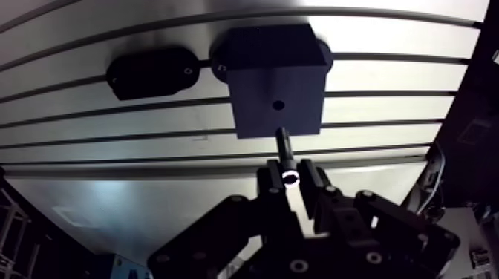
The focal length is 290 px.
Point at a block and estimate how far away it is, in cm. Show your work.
Location: (275, 73)
Edge pixels: (225, 83), (326, 77)
Span in pixels = √((326 − 225)² + (83 − 77)²) = 101 px
Real span ≈ 7.5 cm
Depth = focal length × real span ÷ span in pixels = 290 × 7.5 ÷ 101 = 21.5 cm
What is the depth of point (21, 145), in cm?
39.2
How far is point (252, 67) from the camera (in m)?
0.20
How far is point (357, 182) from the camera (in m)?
0.41
